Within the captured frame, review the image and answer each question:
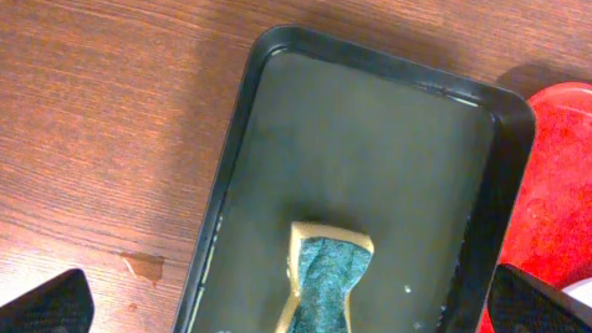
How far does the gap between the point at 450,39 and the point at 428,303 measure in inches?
7.69

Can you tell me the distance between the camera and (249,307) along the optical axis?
297 millimetres

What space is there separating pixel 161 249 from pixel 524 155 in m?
0.255

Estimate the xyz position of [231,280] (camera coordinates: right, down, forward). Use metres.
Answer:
(-0.046, 0.082, 0.295)

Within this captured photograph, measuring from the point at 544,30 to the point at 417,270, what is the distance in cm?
20.1

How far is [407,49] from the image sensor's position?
0.955ft

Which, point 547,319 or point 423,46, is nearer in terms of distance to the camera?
point 547,319

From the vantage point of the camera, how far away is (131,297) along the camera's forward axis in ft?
0.973

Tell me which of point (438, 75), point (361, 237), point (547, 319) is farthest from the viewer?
point (361, 237)

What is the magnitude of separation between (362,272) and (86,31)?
255mm

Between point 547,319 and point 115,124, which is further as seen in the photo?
point 115,124

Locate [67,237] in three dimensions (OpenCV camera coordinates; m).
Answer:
(-0.165, 0.051, 0.291)

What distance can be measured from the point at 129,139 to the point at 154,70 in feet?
0.174

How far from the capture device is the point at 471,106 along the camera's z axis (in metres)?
0.290

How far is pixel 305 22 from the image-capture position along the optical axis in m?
0.286

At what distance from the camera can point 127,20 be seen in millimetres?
281

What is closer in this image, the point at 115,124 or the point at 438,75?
the point at 438,75

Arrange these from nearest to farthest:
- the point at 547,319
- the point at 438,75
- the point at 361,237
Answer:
the point at 547,319 → the point at 438,75 → the point at 361,237

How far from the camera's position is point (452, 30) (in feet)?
0.956

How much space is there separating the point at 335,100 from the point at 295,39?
5.2 cm

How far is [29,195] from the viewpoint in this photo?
288mm

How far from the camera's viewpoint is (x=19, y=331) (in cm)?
7.2

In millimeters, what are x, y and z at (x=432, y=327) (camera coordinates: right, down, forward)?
(100, 119, 303)
